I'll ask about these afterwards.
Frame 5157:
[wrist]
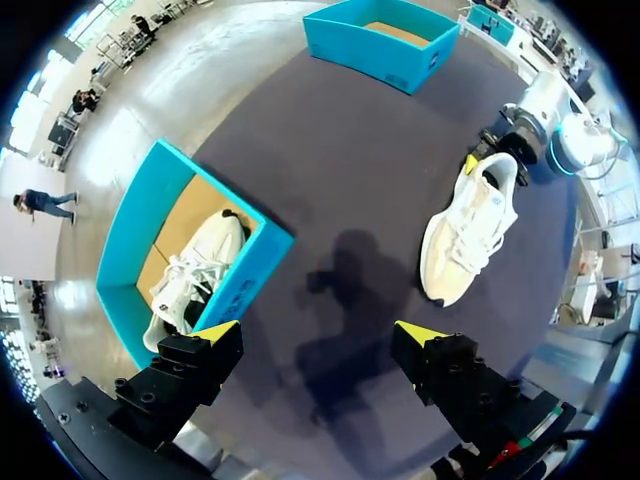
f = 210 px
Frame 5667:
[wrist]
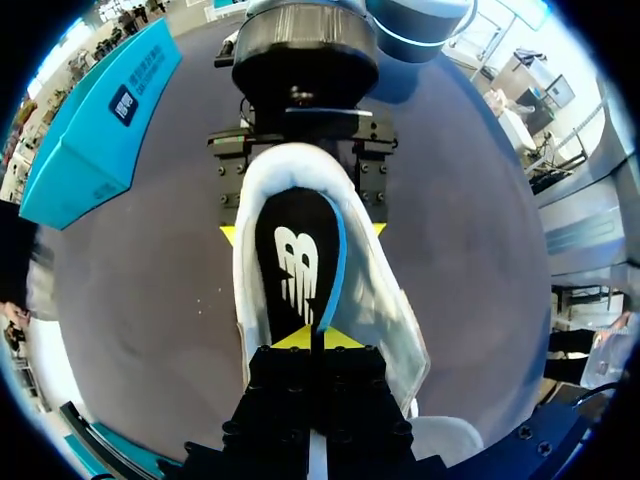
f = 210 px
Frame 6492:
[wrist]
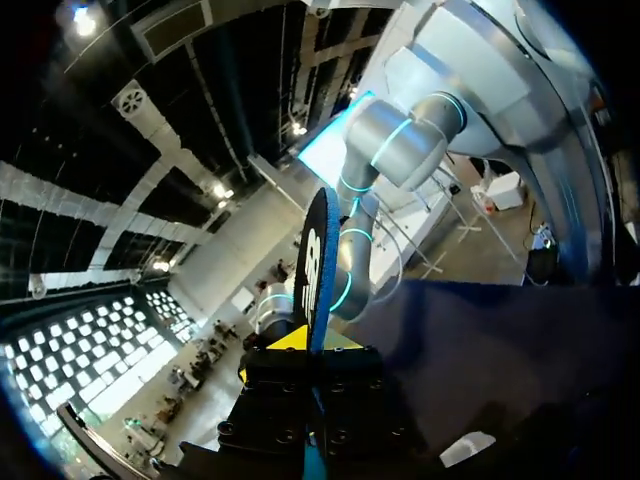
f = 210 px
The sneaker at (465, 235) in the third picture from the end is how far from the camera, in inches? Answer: 9.8 in
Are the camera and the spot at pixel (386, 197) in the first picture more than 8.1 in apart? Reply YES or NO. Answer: YES
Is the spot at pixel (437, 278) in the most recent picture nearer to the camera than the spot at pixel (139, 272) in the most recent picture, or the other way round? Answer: the spot at pixel (437, 278) in the most recent picture
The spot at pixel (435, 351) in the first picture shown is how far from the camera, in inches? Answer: 2.6 in
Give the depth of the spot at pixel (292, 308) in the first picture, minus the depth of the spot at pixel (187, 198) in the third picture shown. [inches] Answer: -216.9 in
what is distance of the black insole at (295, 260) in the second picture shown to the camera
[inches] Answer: 4.3 in
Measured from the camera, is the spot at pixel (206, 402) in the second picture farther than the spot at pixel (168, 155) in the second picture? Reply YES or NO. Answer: NO
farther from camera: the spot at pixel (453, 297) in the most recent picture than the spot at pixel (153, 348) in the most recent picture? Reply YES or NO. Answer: NO
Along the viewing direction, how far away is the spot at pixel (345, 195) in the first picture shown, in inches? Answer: 14.0 in
